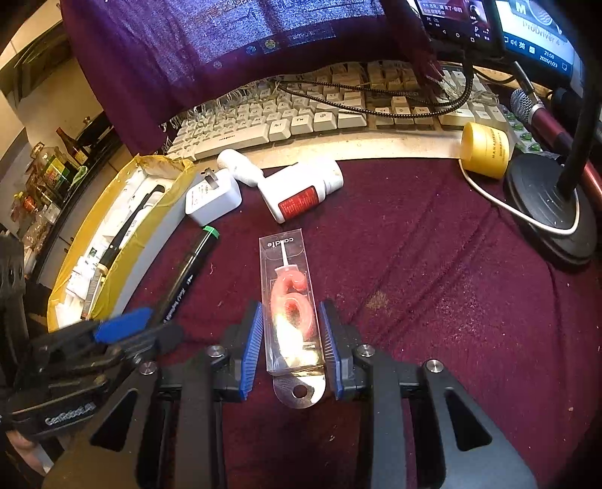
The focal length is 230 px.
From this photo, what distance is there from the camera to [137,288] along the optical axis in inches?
7.92

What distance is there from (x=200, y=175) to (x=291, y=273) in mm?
165

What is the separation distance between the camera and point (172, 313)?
6.36 inches

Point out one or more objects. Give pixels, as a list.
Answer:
- clear candle box [288,301]

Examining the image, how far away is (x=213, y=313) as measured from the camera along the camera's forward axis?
0.509 ft

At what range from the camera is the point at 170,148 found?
313 millimetres

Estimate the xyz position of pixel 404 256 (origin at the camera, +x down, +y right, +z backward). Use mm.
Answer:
(6, 68, -128)

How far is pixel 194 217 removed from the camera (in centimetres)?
19.6

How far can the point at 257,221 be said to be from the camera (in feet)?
0.610

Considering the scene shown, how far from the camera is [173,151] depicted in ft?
0.956

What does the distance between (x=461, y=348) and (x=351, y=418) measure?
6.8 cm

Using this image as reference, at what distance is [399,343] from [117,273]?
0.775ft

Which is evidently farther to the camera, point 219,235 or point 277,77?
point 277,77

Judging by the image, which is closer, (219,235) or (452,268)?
(452,268)

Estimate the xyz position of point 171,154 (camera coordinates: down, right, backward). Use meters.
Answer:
(-0.138, -0.178, -0.290)

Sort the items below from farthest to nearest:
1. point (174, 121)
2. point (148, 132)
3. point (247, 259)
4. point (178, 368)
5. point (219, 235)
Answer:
point (174, 121), point (148, 132), point (219, 235), point (247, 259), point (178, 368)

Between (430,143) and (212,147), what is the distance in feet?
0.776

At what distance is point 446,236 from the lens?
123 millimetres
